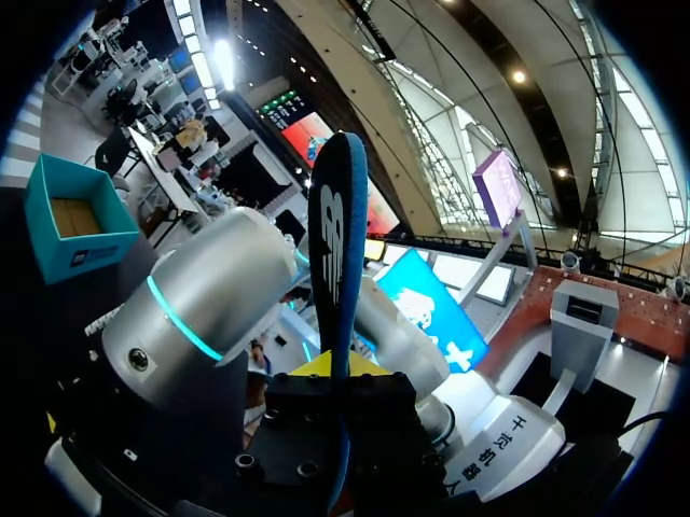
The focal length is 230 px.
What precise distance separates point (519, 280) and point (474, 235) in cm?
266.7

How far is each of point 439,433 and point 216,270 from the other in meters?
0.521

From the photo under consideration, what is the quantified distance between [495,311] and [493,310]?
0.038m

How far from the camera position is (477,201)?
484.8cm

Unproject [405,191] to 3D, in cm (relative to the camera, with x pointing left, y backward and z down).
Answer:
(-183.8, -626.6, -213.0)

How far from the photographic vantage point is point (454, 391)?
0.463 meters

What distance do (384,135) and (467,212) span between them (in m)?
3.145

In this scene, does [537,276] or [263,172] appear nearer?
[537,276]

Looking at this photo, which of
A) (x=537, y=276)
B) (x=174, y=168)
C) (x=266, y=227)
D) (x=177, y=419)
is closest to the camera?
(x=266, y=227)

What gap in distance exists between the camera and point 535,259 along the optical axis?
6.784ft

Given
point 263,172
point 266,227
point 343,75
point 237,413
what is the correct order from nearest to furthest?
point 266,227, point 237,413, point 343,75, point 263,172

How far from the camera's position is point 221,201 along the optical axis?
3528mm

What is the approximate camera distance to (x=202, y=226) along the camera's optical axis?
7.129 ft

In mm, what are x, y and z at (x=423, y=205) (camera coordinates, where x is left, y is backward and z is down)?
(-2369, -6310, -1740)

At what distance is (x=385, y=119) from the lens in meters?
5.476

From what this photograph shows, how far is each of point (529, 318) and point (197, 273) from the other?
8.849ft

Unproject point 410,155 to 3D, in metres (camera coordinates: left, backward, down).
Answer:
(-1.976, -5.977, -3.190)

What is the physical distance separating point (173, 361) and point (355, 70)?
693.3 centimetres

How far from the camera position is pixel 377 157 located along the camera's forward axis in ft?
21.048

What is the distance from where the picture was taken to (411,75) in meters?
4.171

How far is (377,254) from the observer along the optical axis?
18.415 ft

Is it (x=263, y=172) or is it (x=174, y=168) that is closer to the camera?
(x=174, y=168)

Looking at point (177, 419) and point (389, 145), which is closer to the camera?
point (177, 419)
